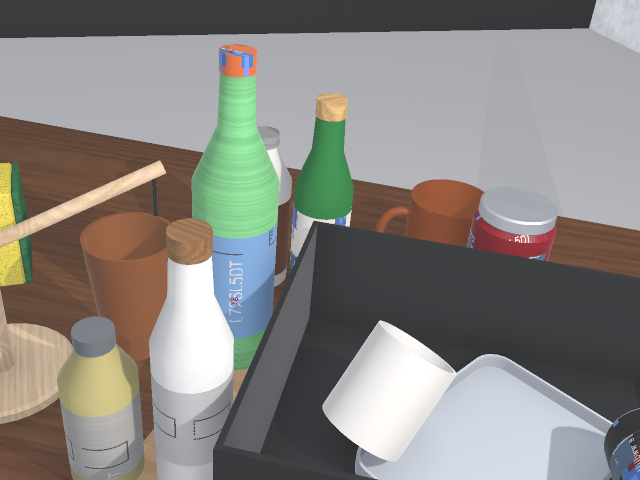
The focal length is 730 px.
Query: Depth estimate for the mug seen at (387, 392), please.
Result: 56.4 cm
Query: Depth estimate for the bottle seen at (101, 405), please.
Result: 51.9 cm
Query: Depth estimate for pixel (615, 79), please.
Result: 375.2 cm
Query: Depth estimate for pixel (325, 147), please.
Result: 69.9 cm
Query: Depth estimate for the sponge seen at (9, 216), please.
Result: 63.6 cm
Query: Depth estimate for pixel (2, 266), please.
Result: 65.9 cm
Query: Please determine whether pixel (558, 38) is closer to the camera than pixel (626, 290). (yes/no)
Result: no
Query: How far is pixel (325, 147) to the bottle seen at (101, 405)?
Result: 31.9 cm
